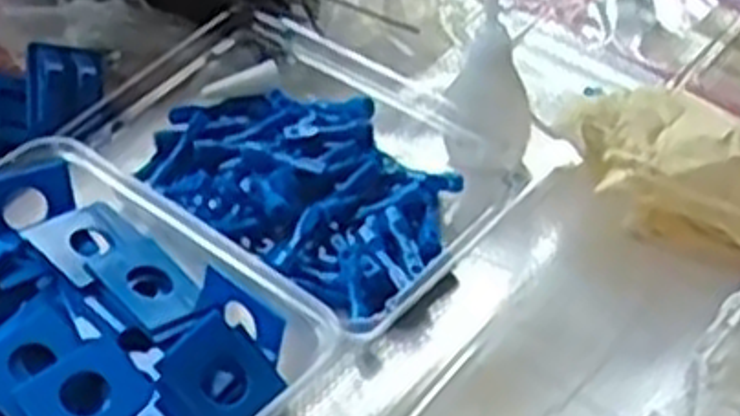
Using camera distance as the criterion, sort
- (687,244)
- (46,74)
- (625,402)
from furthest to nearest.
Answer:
(46,74) → (687,244) → (625,402)

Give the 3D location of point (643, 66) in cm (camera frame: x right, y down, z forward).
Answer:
(12.4, -6.4, 57.0)

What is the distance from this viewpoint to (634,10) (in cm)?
60.1

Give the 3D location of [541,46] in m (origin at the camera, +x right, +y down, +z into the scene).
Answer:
(0.081, -0.076, 0.591)

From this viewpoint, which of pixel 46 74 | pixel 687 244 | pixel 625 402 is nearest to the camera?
pixel 625 402

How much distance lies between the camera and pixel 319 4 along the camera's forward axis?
56.2 centimetres

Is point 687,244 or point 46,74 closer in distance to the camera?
point 687,244

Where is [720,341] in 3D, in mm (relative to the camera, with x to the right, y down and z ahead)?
(114, 44, 405)

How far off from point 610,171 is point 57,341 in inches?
8.64

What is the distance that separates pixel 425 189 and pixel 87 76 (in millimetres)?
166

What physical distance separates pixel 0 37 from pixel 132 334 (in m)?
0.204

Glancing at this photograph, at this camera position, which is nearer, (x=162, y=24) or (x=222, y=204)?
(x=222, y=204)

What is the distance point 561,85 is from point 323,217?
0.487ft

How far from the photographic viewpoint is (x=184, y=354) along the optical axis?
42.5 centimetres

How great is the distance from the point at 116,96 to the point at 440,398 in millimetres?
229

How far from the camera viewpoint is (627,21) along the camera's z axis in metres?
0.597

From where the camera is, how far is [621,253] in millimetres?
483

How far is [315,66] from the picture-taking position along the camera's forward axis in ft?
1.780

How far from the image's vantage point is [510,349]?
17.69 inches

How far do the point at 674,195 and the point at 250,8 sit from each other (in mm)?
208

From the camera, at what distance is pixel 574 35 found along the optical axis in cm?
59.6

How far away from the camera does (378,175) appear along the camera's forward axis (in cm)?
50.6
